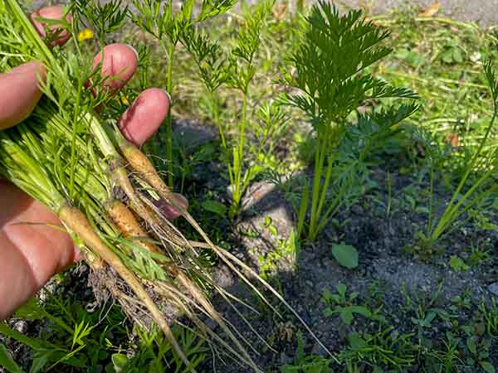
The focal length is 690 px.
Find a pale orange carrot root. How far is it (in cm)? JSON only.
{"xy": [222, 254], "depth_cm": 32.8}
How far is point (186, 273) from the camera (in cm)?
32.5
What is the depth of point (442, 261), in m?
0.38
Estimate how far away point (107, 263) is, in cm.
31.3
